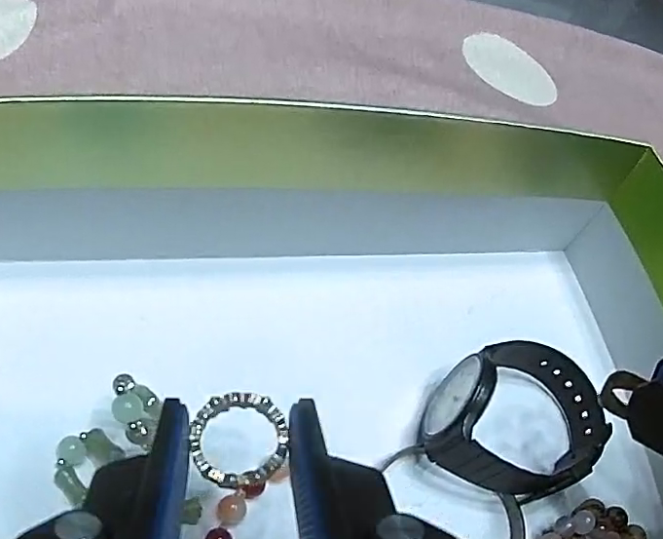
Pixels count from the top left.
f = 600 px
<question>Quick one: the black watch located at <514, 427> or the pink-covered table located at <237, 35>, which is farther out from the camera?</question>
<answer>pink-covered table</answer>
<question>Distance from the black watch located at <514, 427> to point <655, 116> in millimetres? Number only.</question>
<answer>328</answer>
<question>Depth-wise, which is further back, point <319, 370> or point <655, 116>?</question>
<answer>point <655, 116></answer>
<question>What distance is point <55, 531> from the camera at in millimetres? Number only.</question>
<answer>73</answer>
